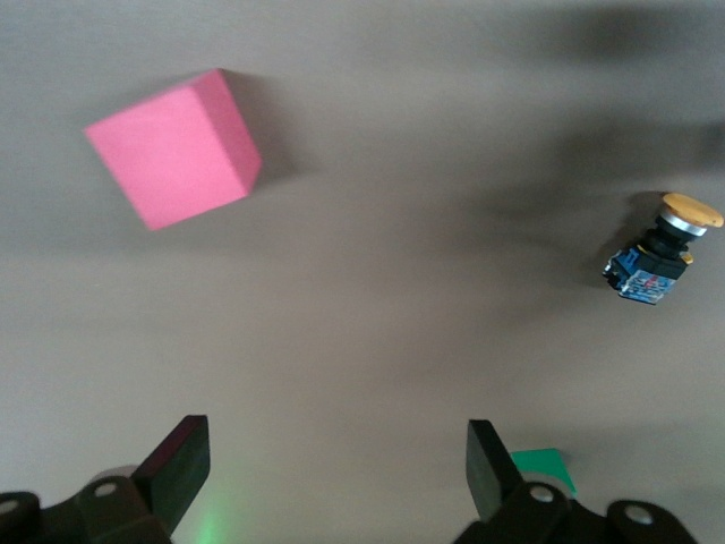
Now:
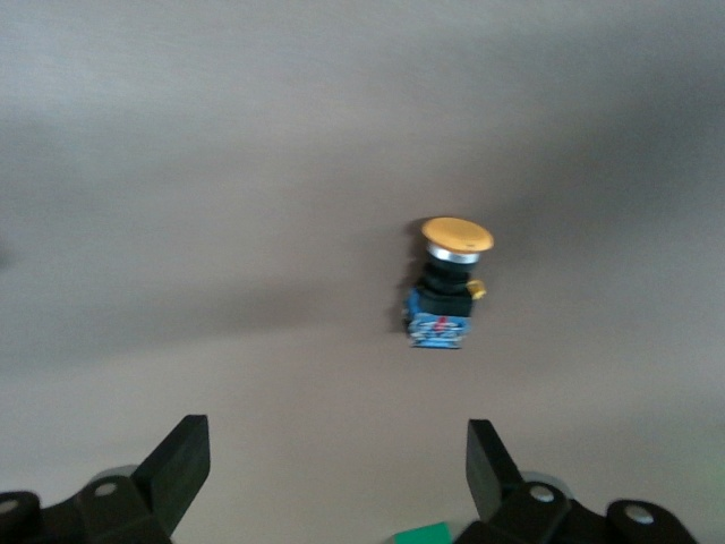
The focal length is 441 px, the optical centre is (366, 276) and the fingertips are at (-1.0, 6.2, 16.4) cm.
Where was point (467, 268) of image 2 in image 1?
[694, 239]
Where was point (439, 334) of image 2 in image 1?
[645, 290]
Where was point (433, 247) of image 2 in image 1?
[671, 216]
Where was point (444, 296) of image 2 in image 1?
[663, 259]
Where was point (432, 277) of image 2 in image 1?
[658, 241]
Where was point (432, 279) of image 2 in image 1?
[657, 243]
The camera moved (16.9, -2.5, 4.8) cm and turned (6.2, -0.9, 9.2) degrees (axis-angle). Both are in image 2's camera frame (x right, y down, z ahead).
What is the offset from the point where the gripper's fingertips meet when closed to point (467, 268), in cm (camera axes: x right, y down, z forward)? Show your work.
Match in image 1: (694, 239)
Lens distortion: small
With the camera's turn undone = (694, 239) rotated by (-6.2, 0.9, -9.2) degrees = (695, 234)
Shift in x = 695 - 467 = 228 px
Pixels from centre = 695 - 366 = 329 px
Depth = (focal length · move right - pixels from centre · move ahead) / shift = (441 · 16.9 - 329 · 4.8) / 228 = (7452.9 - 1579.2) / 228 = 5873.7 / 228 = 25.8 cm
Right of the camera = (x - centre x) · depth / focal length = (467 - 366) · 25.8 / 441 = 5.9 cm
Down from the camera = (y - centre y) · depth / focal length = (268 - 276) · 25.8 / 441 = -0.5 cm
From the fingertips = (right, down, depth) - fingertips = (5.9, -0.5, 25.8) - (-1.0, 6.2, 16.4) = (6.9, -6.7, 9.4) cm
Between the fingers? no
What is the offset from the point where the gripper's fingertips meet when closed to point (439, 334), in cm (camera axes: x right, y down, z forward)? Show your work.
Match in image 1: (645, 290)
Lens distortion: small
With the camera's turn undone = (645, 290) rotated by (-6.2, 0.9, -9.2) degrees = (658, 292)
Shift in x = 658 - 439 = 219 px
Pixels from centre = 658 - 366 = 292 px
Depth = (focal length · move right - pixels from centre · move ahead) / shift = (441 · 16.9 - 292 · 4.8) / 219 = (7452.9 - 1401.6) / 219 = 6051.3 / 219 = 27.6 cm
Right of the camera = (x - centre x) · depth / focal length = (439 - 366) · 27.6 / 441 = 4.6 cm
Down from the camera = (y - centre y) · depth / focal length = (334 - 276) · 27.6 / 441 = 3.6 cm
From the fingertips = (right, down, depth) - fingertips = (4.6, 3.6, 27.6) - (-1.0, 6.2, 16.4) = (5.6, -2.6, 11.2) cm
Between the fingers? no
